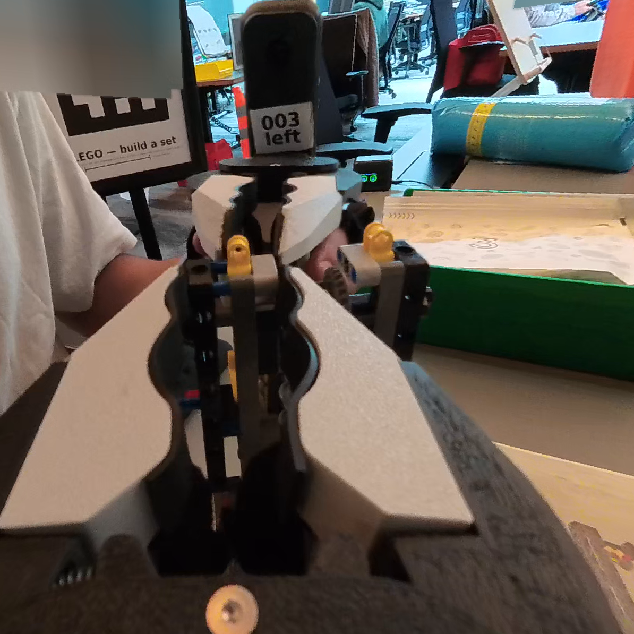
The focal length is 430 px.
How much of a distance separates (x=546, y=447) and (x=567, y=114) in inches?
29.12

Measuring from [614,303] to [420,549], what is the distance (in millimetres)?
409

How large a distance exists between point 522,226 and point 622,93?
2.704ft

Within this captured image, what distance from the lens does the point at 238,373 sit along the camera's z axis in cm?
14.1

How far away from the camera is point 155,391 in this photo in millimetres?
81

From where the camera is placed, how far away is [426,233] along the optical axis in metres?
0.60

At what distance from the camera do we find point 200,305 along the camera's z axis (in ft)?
0.43

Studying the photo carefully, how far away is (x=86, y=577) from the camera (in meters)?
0.06

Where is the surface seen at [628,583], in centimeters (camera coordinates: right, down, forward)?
(18.3, 16.2, 30.0)

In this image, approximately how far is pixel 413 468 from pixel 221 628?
0.127 ft

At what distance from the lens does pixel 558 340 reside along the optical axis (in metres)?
0.45

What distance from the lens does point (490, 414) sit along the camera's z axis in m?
0.42

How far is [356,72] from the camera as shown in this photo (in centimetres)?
309.3

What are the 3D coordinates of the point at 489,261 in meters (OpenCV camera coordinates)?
(0.163, -0.056, 0.464)

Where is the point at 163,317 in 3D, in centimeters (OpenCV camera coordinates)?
(-3.9, 0.0, 10.2)

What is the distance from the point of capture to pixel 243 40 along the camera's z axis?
236 millimetres

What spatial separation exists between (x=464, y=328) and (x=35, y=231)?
41.6 centimetres
